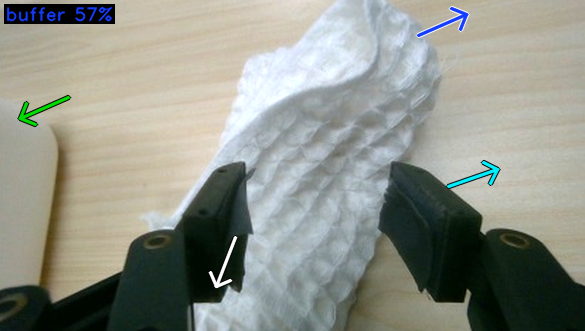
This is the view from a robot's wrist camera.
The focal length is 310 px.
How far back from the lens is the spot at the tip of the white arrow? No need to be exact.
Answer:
3 in
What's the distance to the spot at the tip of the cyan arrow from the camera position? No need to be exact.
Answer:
6 in
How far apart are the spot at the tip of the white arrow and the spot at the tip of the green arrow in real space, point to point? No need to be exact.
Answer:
7 in
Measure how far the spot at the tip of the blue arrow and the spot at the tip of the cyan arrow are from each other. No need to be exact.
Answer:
3 in
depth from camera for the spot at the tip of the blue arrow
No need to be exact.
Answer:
6 in
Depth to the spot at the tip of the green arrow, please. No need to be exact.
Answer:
7 in
